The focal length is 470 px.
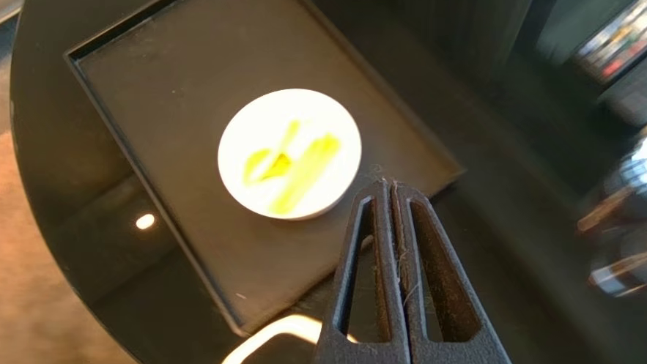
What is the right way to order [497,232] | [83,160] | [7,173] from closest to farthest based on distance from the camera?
[497,232] → [83,160] → [7,173]

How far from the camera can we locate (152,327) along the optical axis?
1.378 ft

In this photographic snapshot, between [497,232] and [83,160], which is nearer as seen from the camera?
[497,232]

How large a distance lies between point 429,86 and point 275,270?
9.50 inches

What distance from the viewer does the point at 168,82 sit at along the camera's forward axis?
0.516 metres

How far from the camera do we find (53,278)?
923mm

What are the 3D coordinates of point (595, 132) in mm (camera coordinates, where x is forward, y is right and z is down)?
(443, 265, -48)

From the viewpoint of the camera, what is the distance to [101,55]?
0.541 meters

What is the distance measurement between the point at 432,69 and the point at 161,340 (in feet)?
1.216

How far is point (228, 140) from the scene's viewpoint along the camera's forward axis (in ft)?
1.441

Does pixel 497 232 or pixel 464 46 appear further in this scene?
pixel 464 46

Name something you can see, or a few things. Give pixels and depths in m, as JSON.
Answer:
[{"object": "dish", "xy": [289, 153], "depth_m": 0.461}, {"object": "tray", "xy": [175, 71], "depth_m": 0.520}]

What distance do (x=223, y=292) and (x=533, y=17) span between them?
1.400 feet

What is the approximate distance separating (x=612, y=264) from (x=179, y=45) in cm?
48.6

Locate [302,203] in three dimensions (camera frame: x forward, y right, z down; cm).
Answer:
(43.8, -1.9, 2.1)

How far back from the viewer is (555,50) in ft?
1.588

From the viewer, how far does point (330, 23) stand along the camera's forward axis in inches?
20.28

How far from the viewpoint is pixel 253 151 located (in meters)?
0.457
